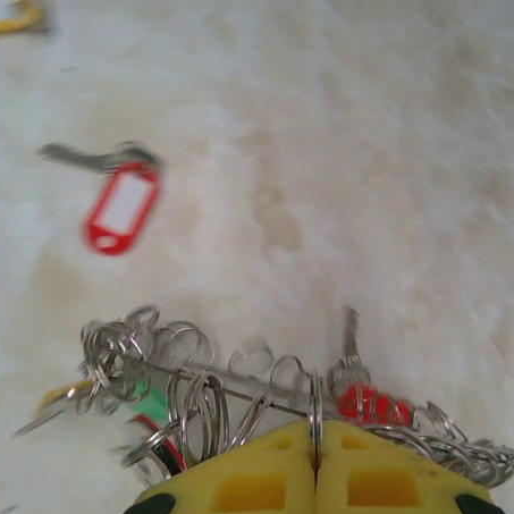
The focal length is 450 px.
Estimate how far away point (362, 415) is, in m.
0.242
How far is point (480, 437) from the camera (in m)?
0.300
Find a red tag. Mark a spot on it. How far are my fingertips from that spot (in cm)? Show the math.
Where the fingertips would meet: at (317, 445), depth ~ 9.3 cm
Red tag: at (128, 195), depth ~ 21.4 cm
Forward = object depth - fingertip depth = 21.4 - 9.3 = 12.1 cm
Right of the fingertips ~ -9.0 cm
Down from the fingertips ~ -7.5 cm
Total distance = sqrt(forward**2 + right**2 + down**2) = sqrt(12.1**2 + (-9.0)**2 + (-7.5)**2) = 16.8 cm
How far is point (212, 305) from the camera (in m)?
0.225
